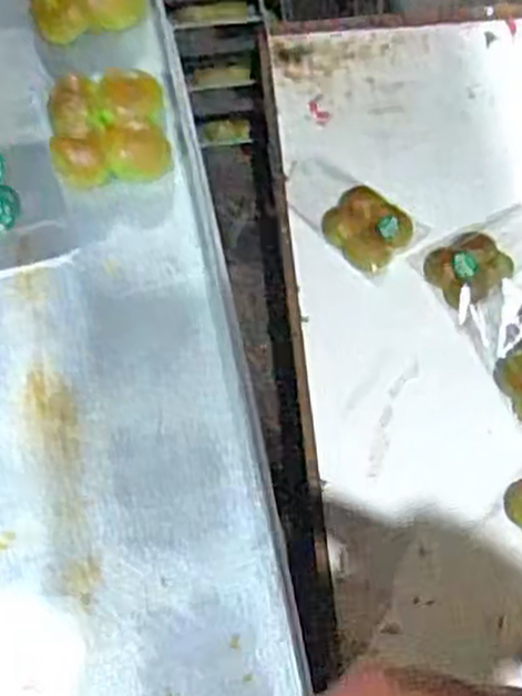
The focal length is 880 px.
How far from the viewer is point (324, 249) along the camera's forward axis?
130.6 cm

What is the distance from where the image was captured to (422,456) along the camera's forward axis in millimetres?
1185

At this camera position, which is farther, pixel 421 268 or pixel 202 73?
pixel 202 73

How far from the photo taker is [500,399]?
1.193 meters

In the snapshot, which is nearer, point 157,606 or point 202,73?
point 157,606

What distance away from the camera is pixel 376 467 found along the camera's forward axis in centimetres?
118.4

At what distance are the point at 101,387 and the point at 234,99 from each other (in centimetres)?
101.1

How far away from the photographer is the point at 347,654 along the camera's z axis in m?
1.071

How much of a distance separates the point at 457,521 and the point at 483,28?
81.7 centimetres

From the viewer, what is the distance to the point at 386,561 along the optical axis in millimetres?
1128

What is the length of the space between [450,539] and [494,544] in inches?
2.36

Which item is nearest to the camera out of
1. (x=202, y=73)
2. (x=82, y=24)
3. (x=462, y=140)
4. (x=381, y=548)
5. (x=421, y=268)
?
(x=82, y=24)

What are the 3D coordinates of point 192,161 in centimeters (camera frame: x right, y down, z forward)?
(-6.0, -16.8, 86.9)

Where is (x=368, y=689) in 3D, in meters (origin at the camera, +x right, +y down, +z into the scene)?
(0.042, 0.135, 0.329)

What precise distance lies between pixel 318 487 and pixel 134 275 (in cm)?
47.0

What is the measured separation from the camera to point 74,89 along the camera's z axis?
867 mm

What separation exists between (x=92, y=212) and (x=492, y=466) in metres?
0.622

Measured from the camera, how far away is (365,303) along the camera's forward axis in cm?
126.8

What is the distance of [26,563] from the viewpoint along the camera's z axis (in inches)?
29.76

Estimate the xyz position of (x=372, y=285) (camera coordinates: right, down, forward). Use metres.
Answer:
(0.161, -0.086, 1.276)

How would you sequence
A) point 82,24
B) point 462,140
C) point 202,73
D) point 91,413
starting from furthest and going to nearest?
1. point 202,73
2. point 462,140
3. point 82,24
4. point 91,413

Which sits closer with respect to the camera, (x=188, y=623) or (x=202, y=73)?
(x=188, y=623)

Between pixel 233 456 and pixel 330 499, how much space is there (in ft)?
1.389
